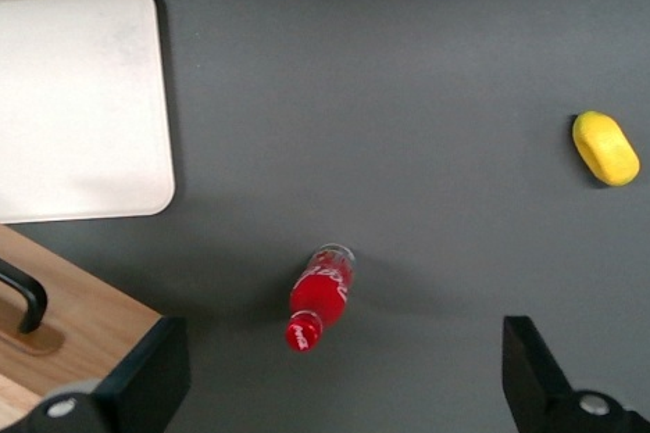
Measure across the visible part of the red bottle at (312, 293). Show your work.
Real size ~ 5.1 cm
Edges: (294, 285), (343, 309)
Size in pixels = sqrt((343 - 294)**2 + (309 - 285)**2) = 55 px
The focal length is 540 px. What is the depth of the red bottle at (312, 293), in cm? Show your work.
Depth = focal length * real size / size in pixels = 540 * 5.1 / 55 = 50.1 cm
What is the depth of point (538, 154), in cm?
60.0
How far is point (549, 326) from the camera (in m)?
0.616
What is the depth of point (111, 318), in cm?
41.9
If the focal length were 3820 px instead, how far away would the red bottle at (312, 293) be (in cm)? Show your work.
Depth = focal length * real size / size in pixels = 3820 * 5.1 / 55 = 354.2 cm
